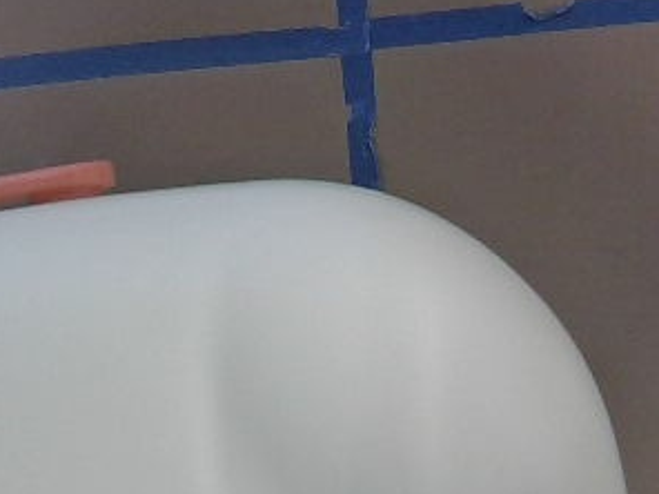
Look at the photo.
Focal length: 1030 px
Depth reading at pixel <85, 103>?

I'd say 0.338 m.

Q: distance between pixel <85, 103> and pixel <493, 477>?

0.220 m or so.

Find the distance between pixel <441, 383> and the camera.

Its depth is about 0.168 m.

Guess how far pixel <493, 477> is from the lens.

Looks like 0.165 m.

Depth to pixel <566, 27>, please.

Depth: 0.335 m.

